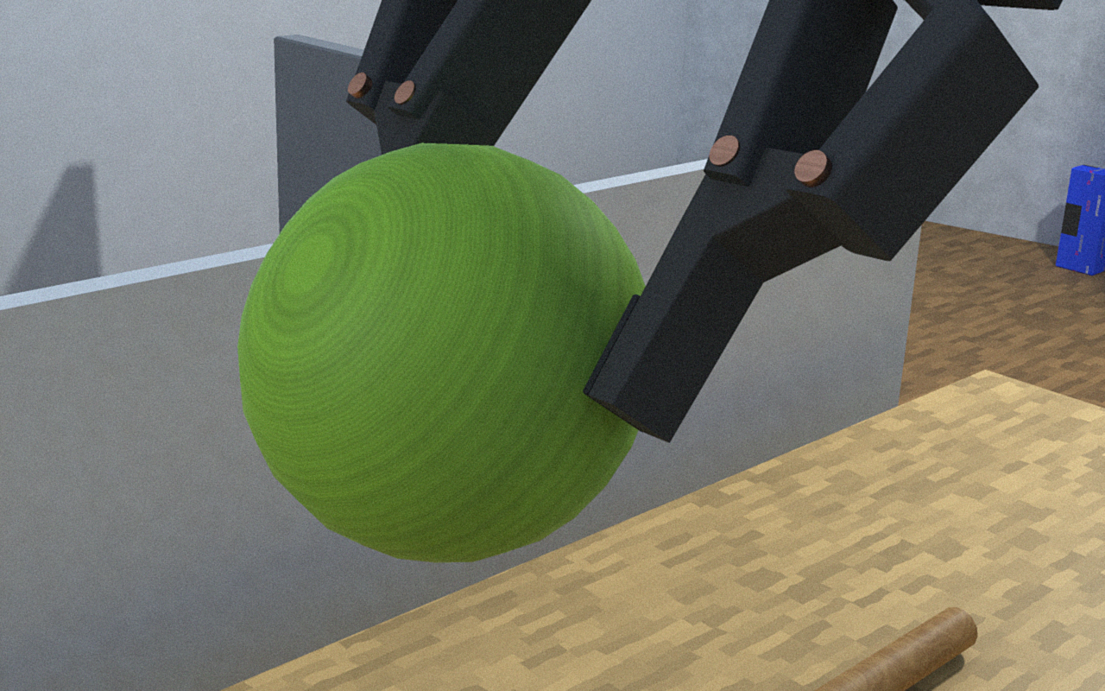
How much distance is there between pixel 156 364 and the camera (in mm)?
780

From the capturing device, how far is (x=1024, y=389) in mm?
1211

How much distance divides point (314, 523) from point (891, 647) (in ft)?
1.152

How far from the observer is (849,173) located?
0.588ft

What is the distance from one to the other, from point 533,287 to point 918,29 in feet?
0.194

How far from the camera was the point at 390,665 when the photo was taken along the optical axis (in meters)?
0.787

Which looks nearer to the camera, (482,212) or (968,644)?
(482,212)

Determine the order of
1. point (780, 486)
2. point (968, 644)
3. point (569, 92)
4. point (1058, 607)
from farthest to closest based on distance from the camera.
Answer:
point (569, 92), point (780, 486), point (1058, 607), point (968, 644)

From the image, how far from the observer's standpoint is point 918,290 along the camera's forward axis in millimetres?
3612

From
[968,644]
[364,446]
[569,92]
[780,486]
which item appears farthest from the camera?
[569,92]

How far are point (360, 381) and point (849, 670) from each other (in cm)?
61.7

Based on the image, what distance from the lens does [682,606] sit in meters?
0.857

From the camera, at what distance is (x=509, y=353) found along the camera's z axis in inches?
7.43

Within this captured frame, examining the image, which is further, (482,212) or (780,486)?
(780,486)

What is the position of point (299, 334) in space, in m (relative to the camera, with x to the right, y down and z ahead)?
(-0.034, -0.001, 0.195)

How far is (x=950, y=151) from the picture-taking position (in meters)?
0.185

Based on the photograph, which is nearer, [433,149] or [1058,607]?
[433,149]

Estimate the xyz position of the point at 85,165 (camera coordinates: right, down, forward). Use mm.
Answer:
(-902, -348, 2792)

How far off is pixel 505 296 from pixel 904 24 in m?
4.177

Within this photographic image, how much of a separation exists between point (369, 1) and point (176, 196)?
0.692 m

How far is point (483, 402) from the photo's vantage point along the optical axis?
18.8 cm

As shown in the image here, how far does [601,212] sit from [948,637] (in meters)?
0.644

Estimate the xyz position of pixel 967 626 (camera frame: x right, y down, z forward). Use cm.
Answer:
(23.2, 15.7, 80.7)
